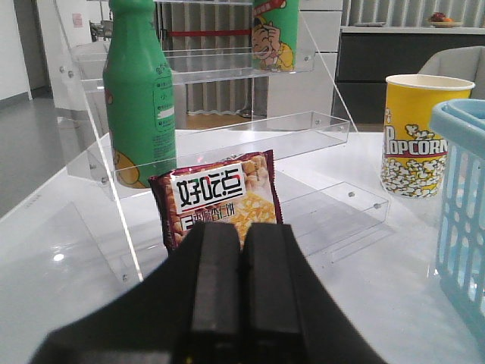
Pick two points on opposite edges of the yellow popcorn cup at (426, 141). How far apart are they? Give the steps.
Real size ≈ 19.1 cm
Opposite edges: (424, 196), (430, 76)
Size in pixels = √((430 − 424)² + (196 − 76)²) = 120 px
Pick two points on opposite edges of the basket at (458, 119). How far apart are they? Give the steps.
Real size ≈ 20.5 cm
Opposite edges: (457, 99), (457, 311)
Size in pixels = 311 − 99 = 212 px
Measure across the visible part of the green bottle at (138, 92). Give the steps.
Real size ≈ 6.2 cm
Opposite edges: (105, 95), (172, 90)
Size in pixels = √((172 − 105)² + (95 − 90)²) = 67 px
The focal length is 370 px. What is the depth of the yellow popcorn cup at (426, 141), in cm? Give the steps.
Distance = focal length × real size / size in pixels = 370 × 19.1 / 120 = 58.9 cm
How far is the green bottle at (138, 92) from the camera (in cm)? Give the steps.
Distance = focal length × real size / size in pixels = 370 × 6.2 / 67 = 34.2 cm
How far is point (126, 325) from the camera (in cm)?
6.5
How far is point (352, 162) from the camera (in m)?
0.735
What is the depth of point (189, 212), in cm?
35.4
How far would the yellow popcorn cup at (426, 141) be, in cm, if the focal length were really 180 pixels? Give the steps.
Distance = focal length × real size / size in pixels = 180 × 19.1 / 120 = 28.7 cm
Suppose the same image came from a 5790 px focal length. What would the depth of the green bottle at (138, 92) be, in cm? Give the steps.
Distance = focal length × real size / size in pixels = 5790 × 6.2 / 67 = 535.8 cm
